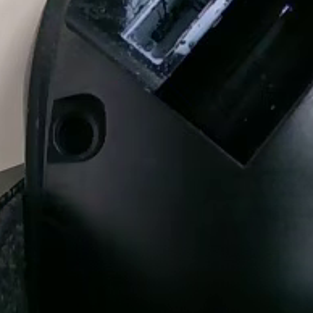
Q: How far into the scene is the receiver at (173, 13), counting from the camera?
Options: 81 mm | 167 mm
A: 81 mm
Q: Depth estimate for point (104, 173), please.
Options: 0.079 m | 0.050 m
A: 0.079 m
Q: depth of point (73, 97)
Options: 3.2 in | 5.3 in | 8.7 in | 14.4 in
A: 3.2 in
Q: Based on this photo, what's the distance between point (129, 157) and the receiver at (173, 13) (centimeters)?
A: 1.9 cm
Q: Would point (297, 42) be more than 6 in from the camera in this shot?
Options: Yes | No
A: No
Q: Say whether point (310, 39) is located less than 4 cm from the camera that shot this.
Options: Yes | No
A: No
